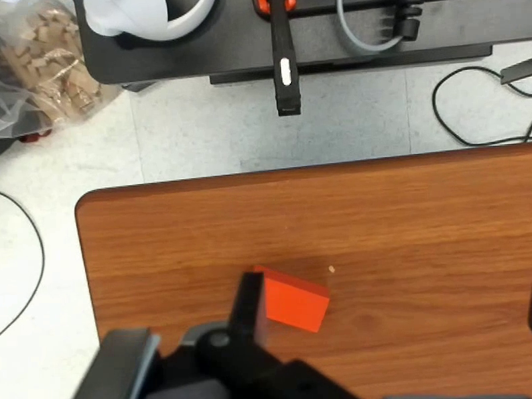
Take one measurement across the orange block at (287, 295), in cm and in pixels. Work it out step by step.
Real size ≈ 3.4 cm
Opposite edges: (279, 321), (293, 276)
Size in pixels = √((293 - 279)² + (321 - 276)²) = 47 px
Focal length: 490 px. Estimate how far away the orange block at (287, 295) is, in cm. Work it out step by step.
Distance from the camera = focal length × real size / size in pixels = 490 × 3.4 / 47 = 35.4 cm
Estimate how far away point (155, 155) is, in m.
1.11
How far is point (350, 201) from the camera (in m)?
0.38
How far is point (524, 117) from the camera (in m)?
1.08
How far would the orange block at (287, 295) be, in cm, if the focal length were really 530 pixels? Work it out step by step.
Distance from the camera = focal length × real size / size in pixels = 530 × 3.4 / 47 = 38.3 cm
